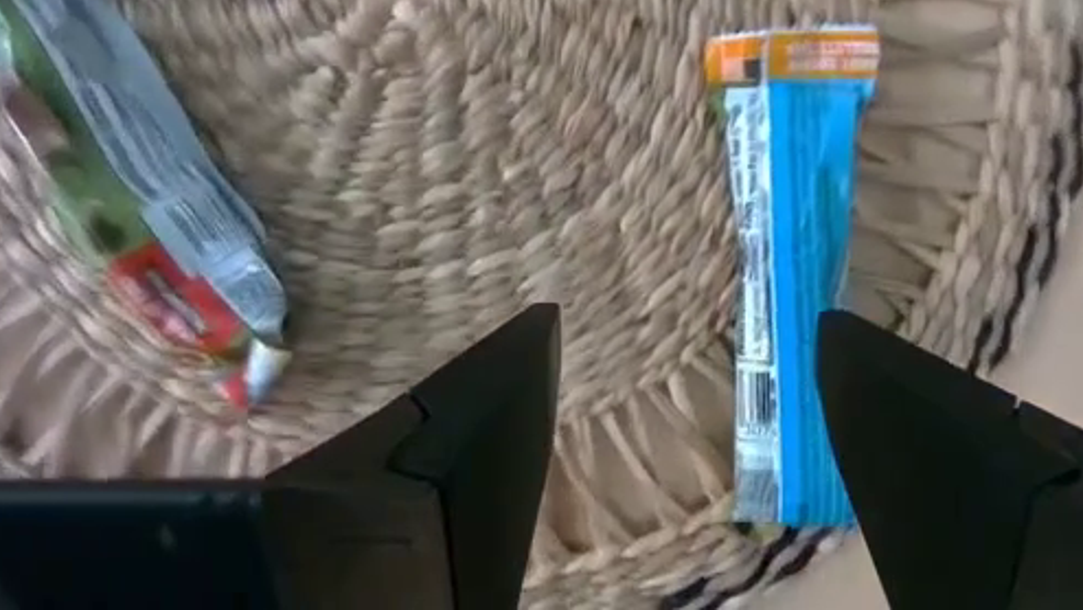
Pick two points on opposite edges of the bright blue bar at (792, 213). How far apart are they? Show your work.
True size ≈ 12.1 cm
Endpoints: (792, 31), (792, 525)
Size in the image = 525 - 31 = 494 px
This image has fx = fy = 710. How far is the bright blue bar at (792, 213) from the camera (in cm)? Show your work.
Depth = focal length · true size / size in the image = 710 · 12.1 / 494 = 17.4 cm
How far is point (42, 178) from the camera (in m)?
0.161
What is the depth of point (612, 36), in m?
0.185
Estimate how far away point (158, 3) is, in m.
0.183
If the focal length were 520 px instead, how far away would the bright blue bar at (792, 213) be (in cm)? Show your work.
Depth = focal length · true size / size in the image = 520 · 12.1 / 494 = 12.7 cm
